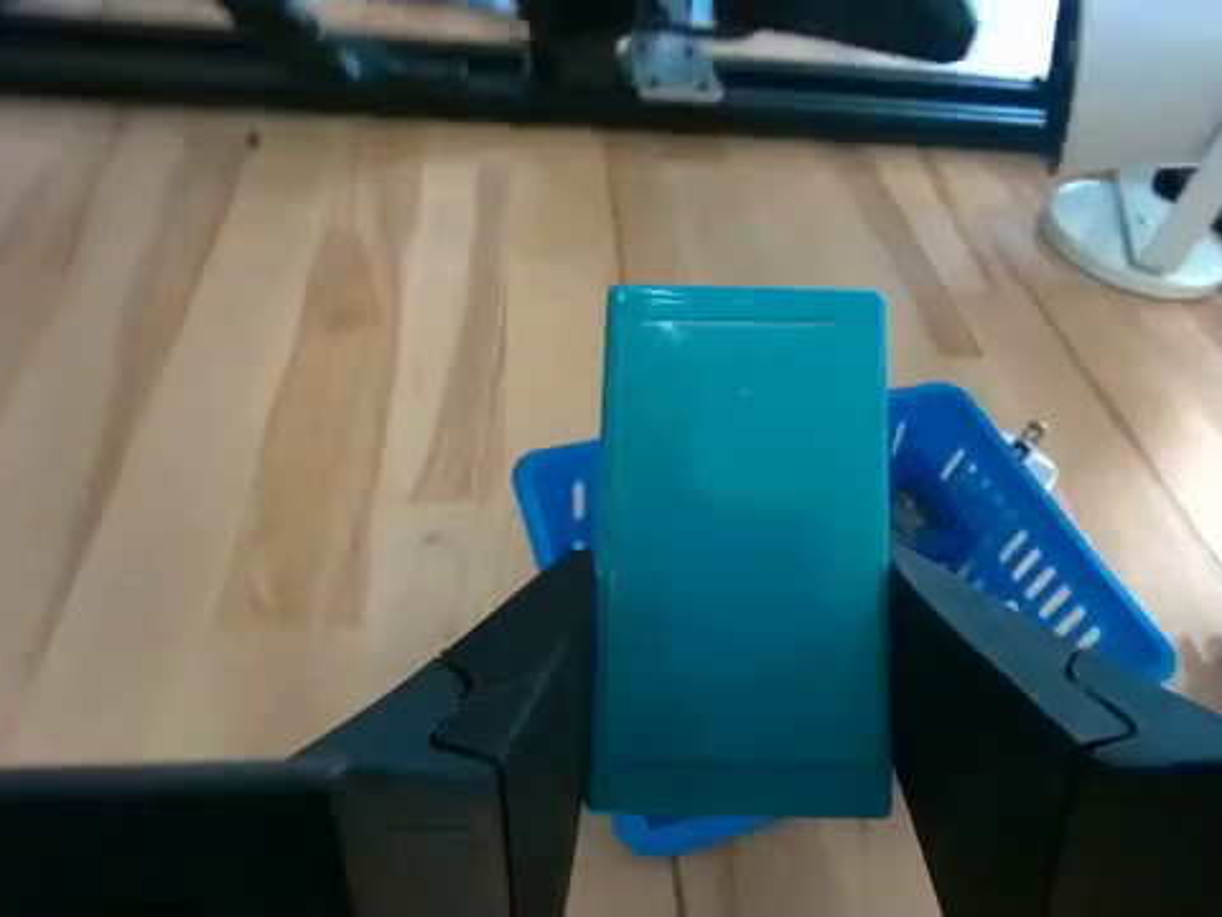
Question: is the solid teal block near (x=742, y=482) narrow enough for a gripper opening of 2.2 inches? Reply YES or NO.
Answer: YES.

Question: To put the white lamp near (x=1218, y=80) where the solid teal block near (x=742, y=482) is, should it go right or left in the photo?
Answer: left

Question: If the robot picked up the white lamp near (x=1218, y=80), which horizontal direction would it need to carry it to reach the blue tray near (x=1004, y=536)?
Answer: left

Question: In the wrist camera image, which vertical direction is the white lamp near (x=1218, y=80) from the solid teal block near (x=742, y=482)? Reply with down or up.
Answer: up

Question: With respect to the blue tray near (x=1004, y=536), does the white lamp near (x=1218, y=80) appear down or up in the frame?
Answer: up

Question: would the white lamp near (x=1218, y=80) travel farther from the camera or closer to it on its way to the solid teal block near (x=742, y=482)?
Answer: closer

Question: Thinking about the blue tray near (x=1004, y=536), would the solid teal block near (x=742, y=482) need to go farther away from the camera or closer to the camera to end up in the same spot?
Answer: farther

